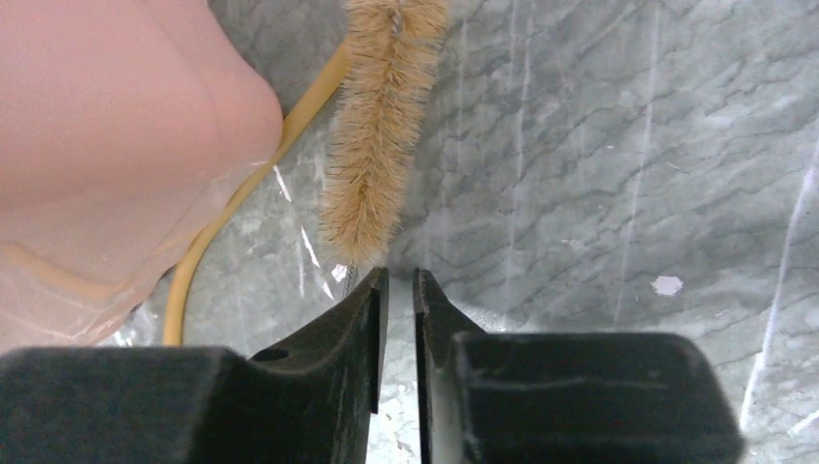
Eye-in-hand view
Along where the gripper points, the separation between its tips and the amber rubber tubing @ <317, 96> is 1.9 inches.
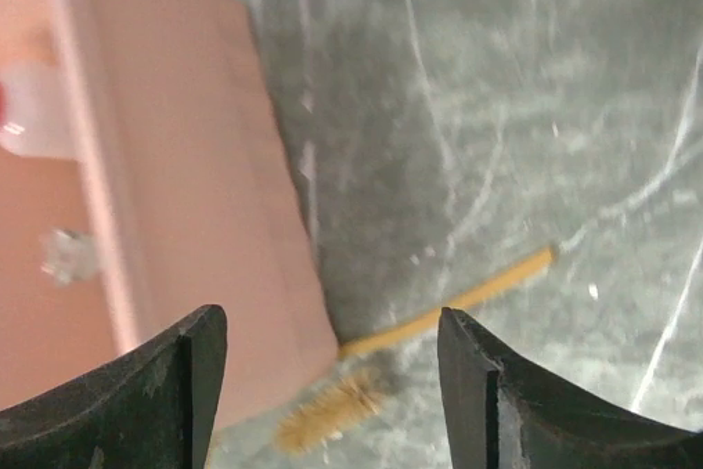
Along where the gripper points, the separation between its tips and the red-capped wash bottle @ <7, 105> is 8.3 inches.
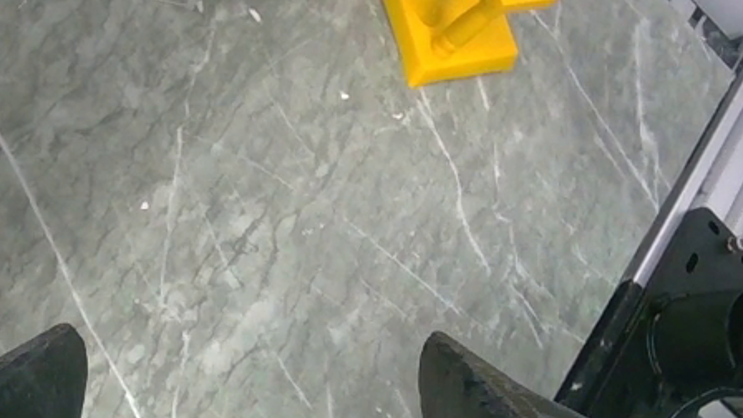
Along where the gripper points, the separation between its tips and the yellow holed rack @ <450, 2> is 11.6 inches.
